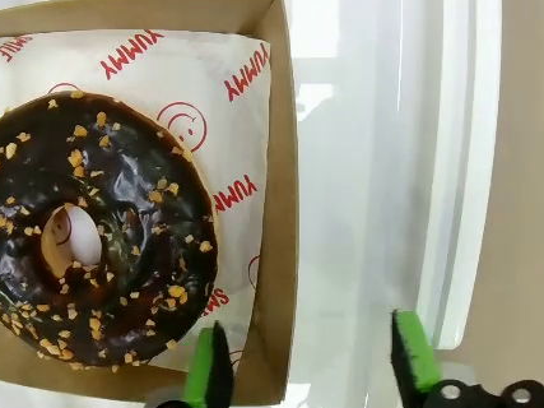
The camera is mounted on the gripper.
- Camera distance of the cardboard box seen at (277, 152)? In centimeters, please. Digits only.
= 14.8
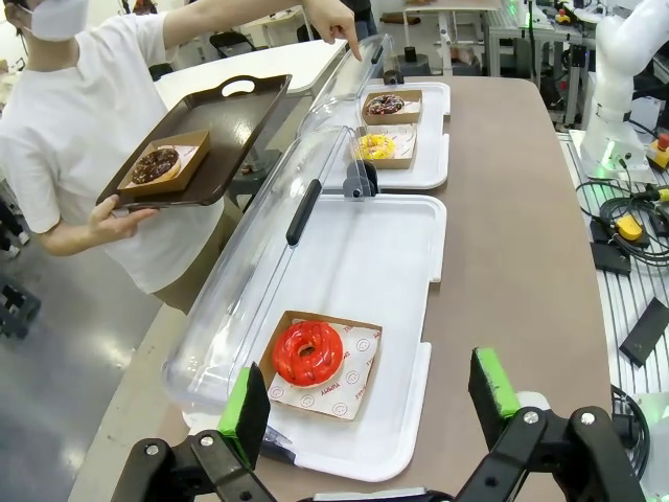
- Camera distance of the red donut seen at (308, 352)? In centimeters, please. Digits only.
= 48.3
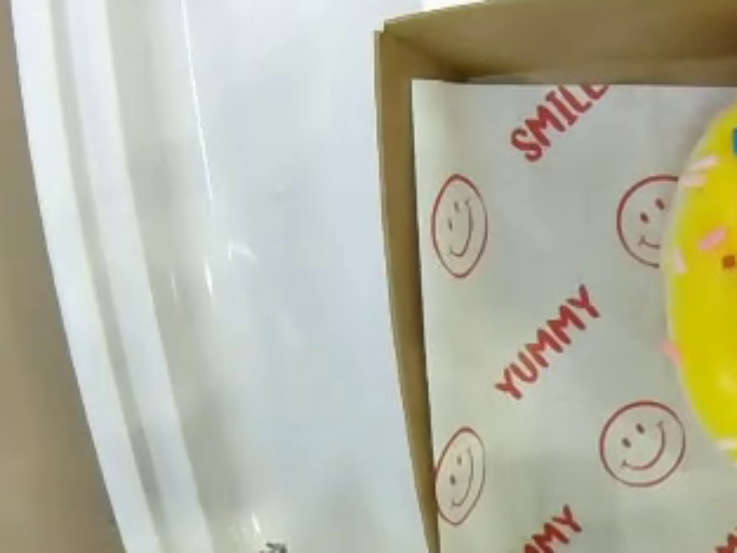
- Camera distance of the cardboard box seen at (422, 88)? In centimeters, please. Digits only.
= 14.0
